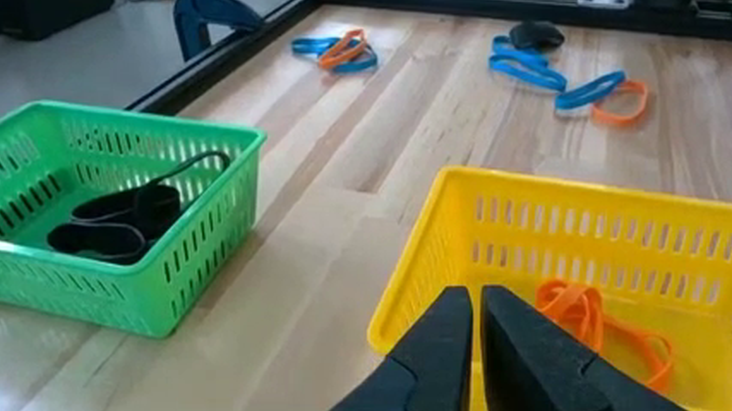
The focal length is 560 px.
Operator: I'm trying to figure out how much farther back the point at (0, 95) is than the yellow basket at (631, 298). Any idea, in centimeters?
Robot: About 239.5 cm.
Operator: For this image, is the camera closer to the point at (246, 226) or not, when compared with the point at (480, 4)?
Robot: Yes.
Operator: What depth does the camera see the green basket at (66, 230) at, in centimeters?
Robot: About 29.8 cm.
Operator: Please tell me the depth of the point at (527, 119) as seen from the camera. (in centimeters)
Robot: About 40.8 cm.
Operator: Along the viewing direction, how far away is the point at (81, 319), in centimeters?
Robot: About 27.4 cm.
Operator: Depth reading at the point at (642, 47), in centimeters?
Robot: About 50.0 cm.
Operator: How far away does the point at (2, 67) sit from the point where this was shot, in centimeters?
Robot: About 290.7 cm.
